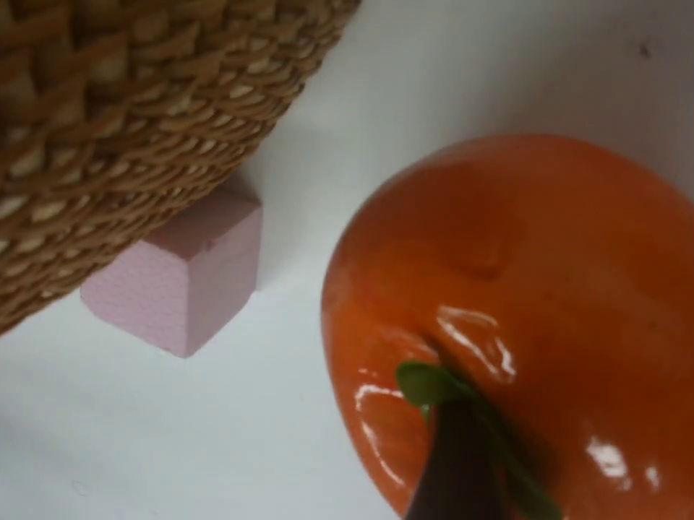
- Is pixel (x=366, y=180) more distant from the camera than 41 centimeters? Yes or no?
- no
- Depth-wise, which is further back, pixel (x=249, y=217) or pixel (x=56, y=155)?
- I think pixel (x=249, y=217).
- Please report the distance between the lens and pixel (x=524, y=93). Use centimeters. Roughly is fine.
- It's roughly 14 centimeters from the lens.
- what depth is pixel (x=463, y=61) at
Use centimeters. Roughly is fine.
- 14 centimeters or so.
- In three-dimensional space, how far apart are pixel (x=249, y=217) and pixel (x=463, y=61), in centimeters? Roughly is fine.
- My estimate is 7 centimeters.
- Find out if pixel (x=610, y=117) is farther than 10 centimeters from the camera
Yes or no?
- yes
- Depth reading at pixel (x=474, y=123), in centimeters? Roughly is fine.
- Roughly 15 centimeters.
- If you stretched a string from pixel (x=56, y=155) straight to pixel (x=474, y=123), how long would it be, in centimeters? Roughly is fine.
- Just about 10 centimeters.
